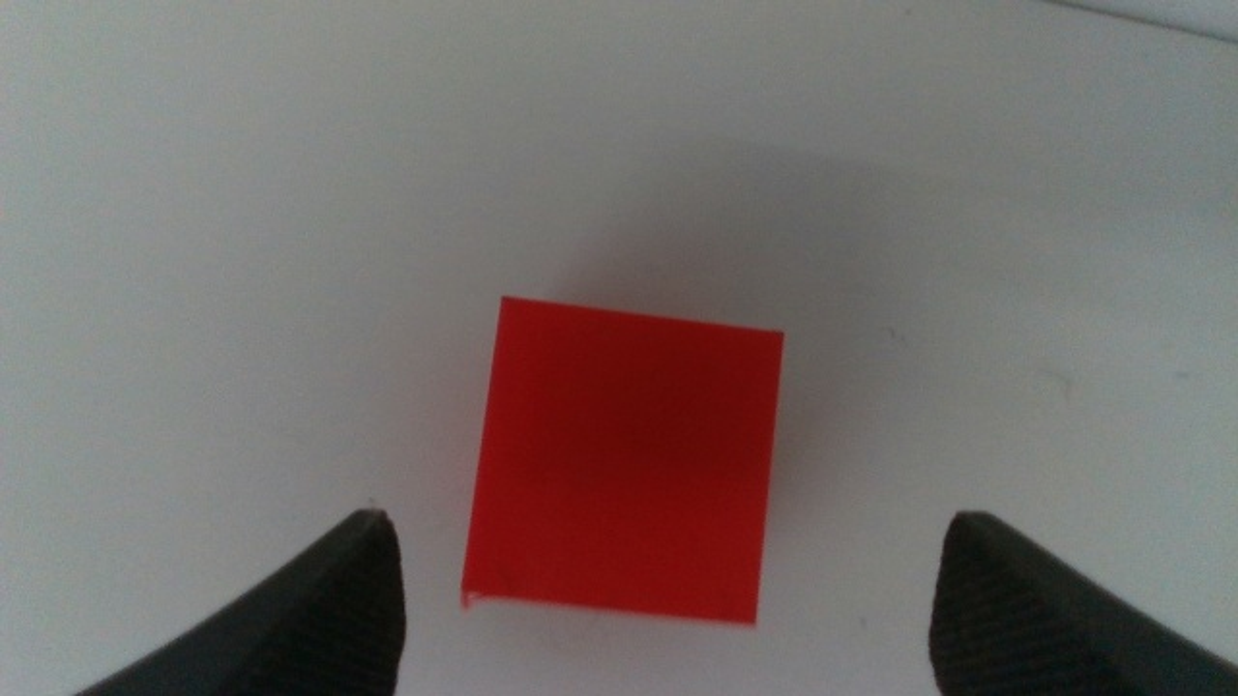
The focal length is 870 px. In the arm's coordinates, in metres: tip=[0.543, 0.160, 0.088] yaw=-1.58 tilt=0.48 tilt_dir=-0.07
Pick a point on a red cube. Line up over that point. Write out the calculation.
Red cube: pixel (621, 493)
Where the gripper would land: (651, 551)
Error right in the image ≈ -0.005 m
Error up in the image ≈ 0.010 m
Image right, in the arm's axes = (cos(yaw), sin(yaw)) = (cos(-1.58), sin(-1.58)) = (-0.009, -1.000)
Image up, in the arm's axes = (-sin(yaw), cos(yaw)) = (1.000, -0.009)
Move = error right × image right + error up × image up = -0.005 × (-0.009, -1.000) + 0.010 × (1.000, -0.009) = (0.010, 0.005) m
Target = tip + move = (0.543, 0.160) + (0.010, 0.005) = (0.553, 0.165) m
Length of the move = √(0.010² + 0.005²) = 0.011 m
Lined up to begin with (within 0.02 m)? 0.011 < 0.02, so yes
